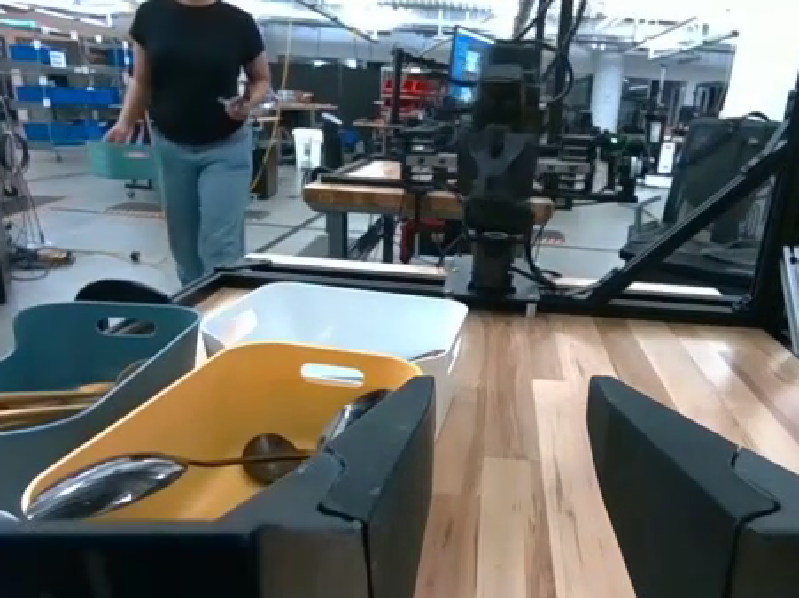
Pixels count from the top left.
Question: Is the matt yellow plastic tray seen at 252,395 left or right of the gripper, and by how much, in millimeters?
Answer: left: 166 millimeters

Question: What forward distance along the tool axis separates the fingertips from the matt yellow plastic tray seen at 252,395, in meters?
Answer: ~0.270 meters

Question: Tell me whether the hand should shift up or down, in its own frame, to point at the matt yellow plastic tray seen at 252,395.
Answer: down

